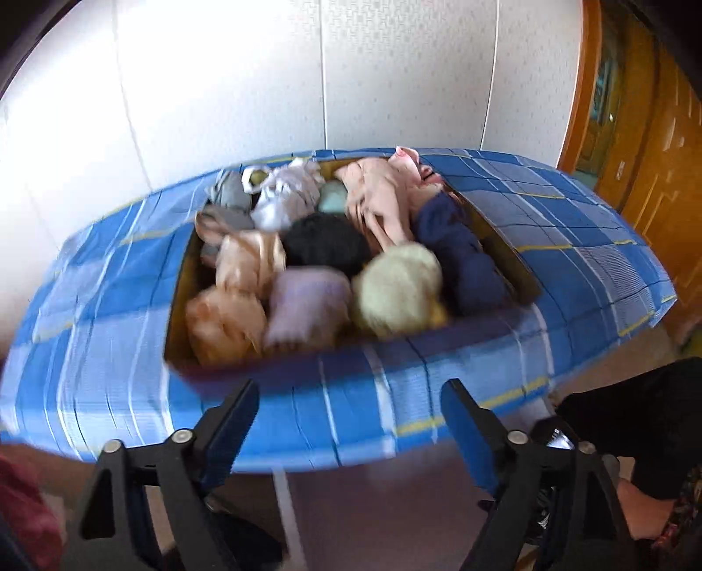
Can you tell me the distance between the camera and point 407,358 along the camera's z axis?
0.657 ft

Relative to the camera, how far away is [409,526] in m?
0.297

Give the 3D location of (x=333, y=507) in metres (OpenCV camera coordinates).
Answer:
(-0.022, 0.305, 0.322)

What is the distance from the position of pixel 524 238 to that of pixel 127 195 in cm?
78.1

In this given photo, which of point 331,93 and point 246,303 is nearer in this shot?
point 246,303

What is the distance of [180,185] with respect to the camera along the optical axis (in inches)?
17.50

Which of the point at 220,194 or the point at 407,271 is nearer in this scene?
the point at 407,271

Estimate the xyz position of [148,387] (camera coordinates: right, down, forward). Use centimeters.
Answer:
(-17.5, 7.4, 18.2)

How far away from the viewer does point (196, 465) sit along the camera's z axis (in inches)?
2.43

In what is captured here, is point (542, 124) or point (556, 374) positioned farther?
point (542, 124)

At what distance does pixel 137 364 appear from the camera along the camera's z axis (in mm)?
195

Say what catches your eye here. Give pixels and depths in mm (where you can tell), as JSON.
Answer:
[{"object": "black roll", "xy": [327, 242], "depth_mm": 232}, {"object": "open brown cardboard box", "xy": [505, 251], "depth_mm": 212}, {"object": "blue plaid cloth", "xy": [110, 308]}, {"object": "pale yellow fluffy ball", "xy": [397, 290], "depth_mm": 186}, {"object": "lilac knitted roll", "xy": [307, 308], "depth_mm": 185}]

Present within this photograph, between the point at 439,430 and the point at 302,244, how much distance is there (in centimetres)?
20.0

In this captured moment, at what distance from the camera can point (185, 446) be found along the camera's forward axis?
66 mm

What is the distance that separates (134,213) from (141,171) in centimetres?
11.4

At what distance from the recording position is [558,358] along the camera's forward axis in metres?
0.214

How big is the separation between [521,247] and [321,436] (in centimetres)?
31.9

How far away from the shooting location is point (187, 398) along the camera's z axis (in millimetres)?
181
